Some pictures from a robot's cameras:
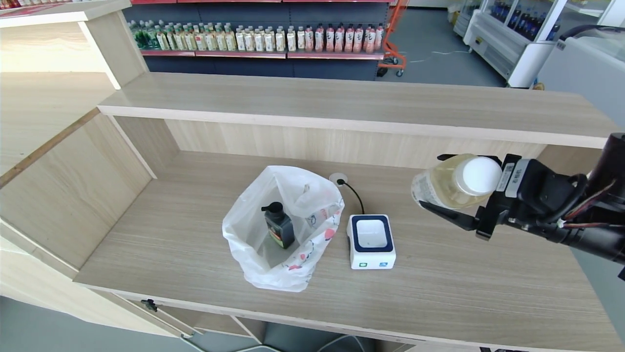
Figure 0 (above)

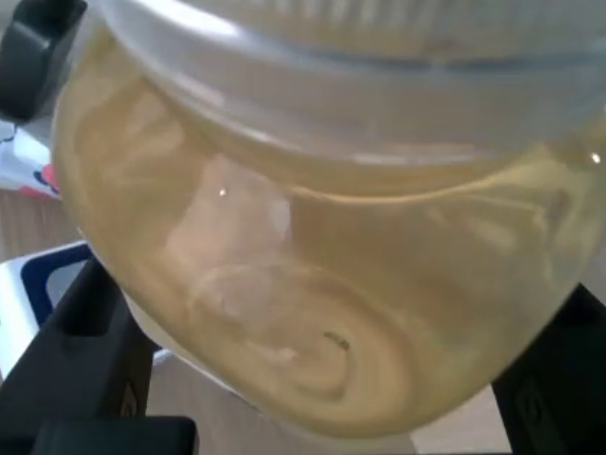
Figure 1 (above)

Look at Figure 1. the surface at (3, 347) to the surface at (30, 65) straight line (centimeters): 20
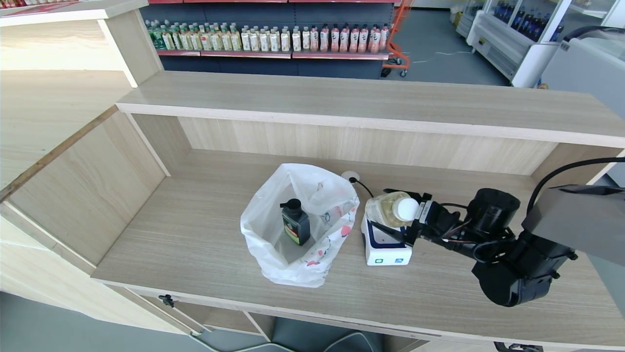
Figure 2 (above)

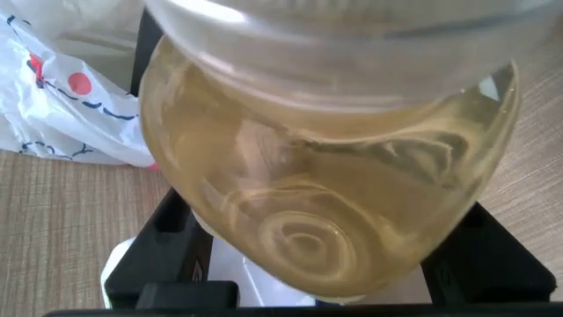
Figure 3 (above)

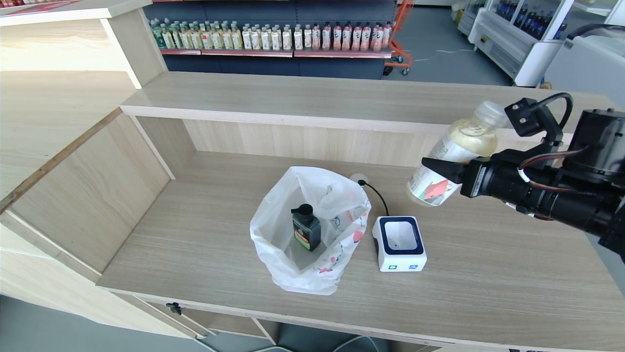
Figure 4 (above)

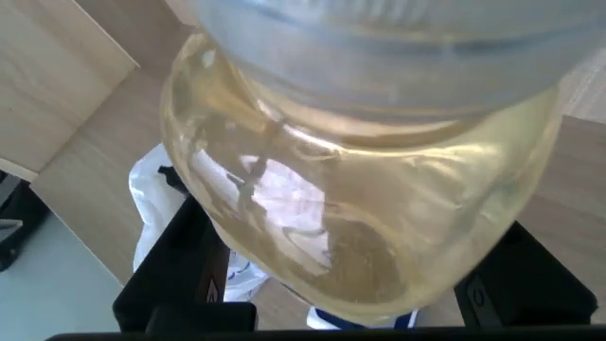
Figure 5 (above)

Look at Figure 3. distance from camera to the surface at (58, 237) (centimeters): 18
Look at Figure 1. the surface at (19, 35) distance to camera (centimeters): 31
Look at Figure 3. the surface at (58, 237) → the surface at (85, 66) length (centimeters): 11
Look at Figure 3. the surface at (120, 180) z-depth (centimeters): 22
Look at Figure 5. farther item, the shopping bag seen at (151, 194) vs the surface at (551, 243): shopping bag seen at (151, 194)
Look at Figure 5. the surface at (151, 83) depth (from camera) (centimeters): 67
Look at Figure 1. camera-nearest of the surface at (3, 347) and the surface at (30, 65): surface at (3, 347)
